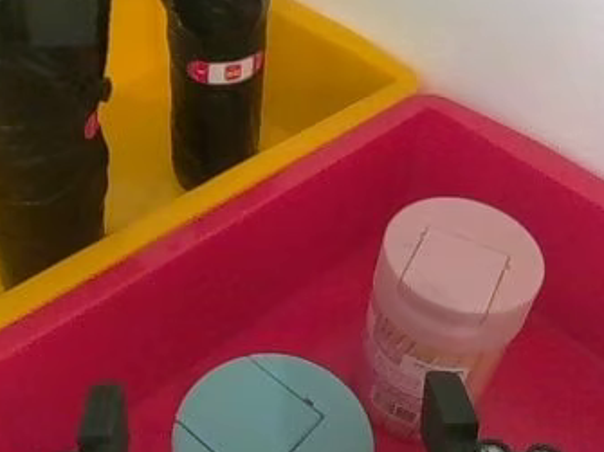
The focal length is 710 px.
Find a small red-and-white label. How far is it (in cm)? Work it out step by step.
Position in the image: (204, 71)
Opposite edges: (190, 76), (261, 66)
Size in the image = √((261 - 190)² + (76 - 66)²) = 72 px
Actual size ≈ 3.1 cm
Depth = focal length × actual size / size in the image = 710 × 3.1 / 72 = 30.6 cm
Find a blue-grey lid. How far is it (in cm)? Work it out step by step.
Position in the image: (273, 449)
Opposite edges: (173, 448), (372, 448)
Size in the image = 372 - 173 = 199 px
Actual size ≈ 4.6 cm
Depth = focal length × actual size / size in the image = 710 × 4.6 / 199 = 16.4 cm
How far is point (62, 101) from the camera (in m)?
0.218
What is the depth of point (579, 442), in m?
0.258
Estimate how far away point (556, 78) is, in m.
0.271
